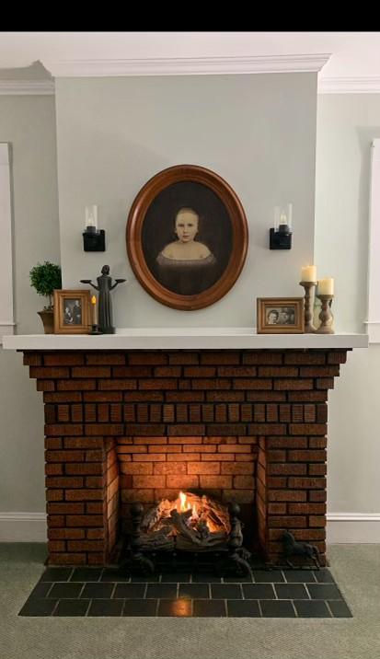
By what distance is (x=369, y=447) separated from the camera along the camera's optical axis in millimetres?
2879

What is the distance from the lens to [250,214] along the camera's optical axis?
2.60 m

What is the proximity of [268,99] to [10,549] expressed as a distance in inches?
108

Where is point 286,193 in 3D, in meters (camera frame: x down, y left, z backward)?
(-0.68, -0.49, -2.58)

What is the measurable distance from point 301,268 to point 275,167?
52cm

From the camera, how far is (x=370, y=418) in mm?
2867

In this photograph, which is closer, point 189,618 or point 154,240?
point 189,618

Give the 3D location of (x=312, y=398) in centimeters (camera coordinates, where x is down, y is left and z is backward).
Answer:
(34, -59, -250)

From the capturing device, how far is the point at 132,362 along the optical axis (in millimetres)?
2471

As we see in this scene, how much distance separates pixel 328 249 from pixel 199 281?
76cm

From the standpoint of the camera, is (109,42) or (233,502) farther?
(233,502)

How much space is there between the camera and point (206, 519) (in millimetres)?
2674

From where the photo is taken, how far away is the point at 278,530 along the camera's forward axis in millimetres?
2533

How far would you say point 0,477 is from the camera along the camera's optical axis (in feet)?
9.62

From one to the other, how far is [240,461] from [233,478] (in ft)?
0.34

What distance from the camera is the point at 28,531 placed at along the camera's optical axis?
2.94 meters

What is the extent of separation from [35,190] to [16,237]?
28 centimetres

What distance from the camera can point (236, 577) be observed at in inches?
97.0

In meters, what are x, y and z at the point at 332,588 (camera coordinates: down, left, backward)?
(1.21, -0.66, -2.39)

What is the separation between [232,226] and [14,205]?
3.97ft
